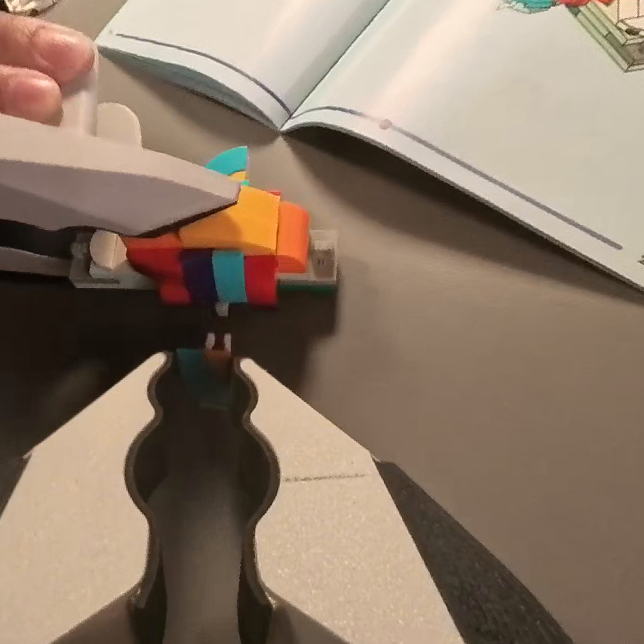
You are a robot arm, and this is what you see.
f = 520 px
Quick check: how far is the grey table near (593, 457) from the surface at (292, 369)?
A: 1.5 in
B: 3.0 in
B
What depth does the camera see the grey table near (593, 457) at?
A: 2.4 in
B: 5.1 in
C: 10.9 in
B
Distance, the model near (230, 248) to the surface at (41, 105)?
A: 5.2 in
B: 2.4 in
B
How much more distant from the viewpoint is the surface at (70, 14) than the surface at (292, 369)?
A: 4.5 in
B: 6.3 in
A
